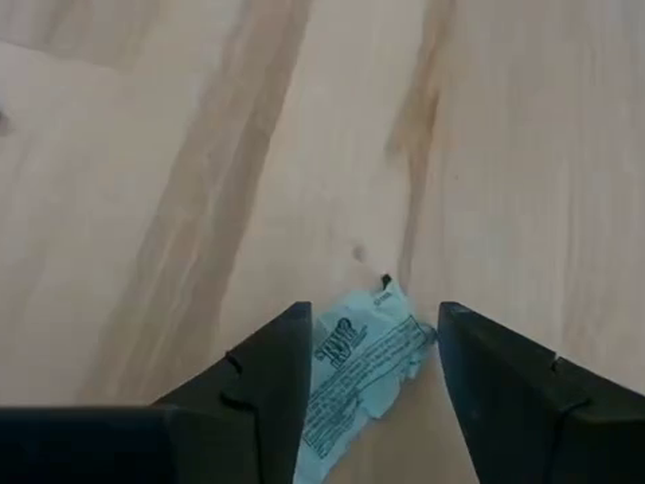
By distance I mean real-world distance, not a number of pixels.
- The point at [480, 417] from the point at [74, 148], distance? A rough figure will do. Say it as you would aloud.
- Thirteen centimetres
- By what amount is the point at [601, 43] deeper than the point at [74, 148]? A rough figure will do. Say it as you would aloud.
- Three centimetres
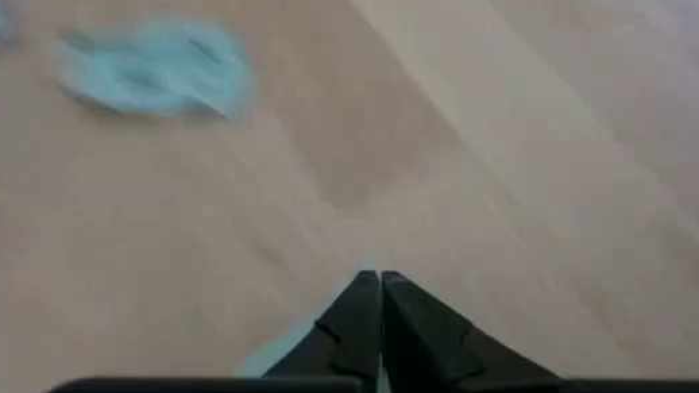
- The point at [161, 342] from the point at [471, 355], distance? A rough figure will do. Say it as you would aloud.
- Nine centimetres
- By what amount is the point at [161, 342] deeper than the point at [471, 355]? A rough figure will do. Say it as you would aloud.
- Five centimetres
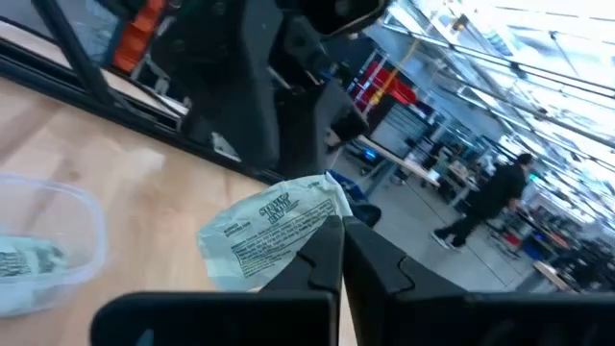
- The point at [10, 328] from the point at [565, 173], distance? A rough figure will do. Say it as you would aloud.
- Five hundred eighty-seven centimetres
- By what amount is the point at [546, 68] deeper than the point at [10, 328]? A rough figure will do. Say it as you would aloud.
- Four hundred sixteen centimetres
